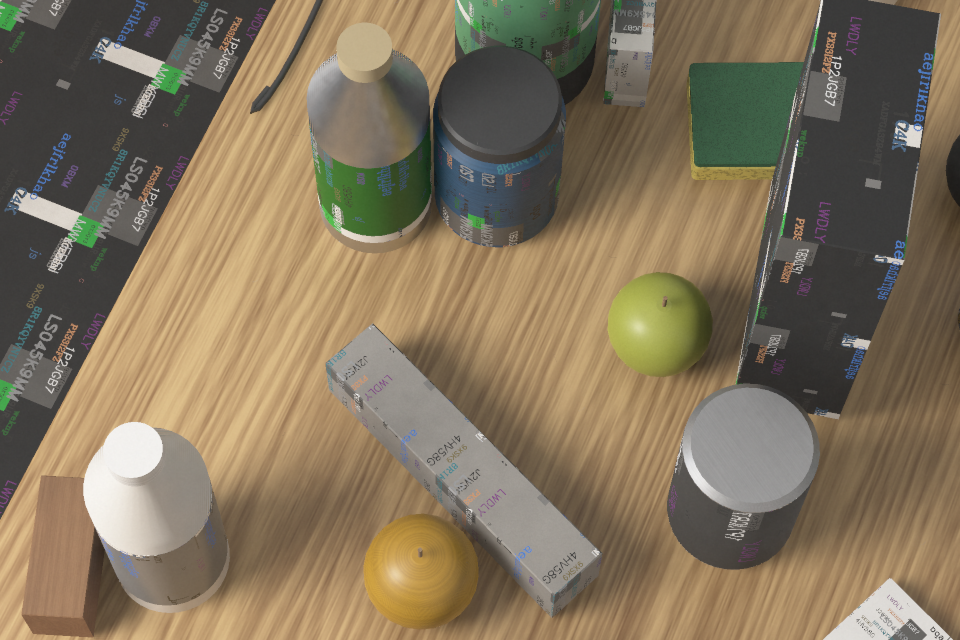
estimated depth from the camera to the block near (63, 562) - 4.3ft.
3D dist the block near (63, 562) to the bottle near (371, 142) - 0.9ft.
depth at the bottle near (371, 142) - 4.3ft.
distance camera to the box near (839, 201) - 3.9ft.
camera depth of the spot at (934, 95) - 4.8ft.
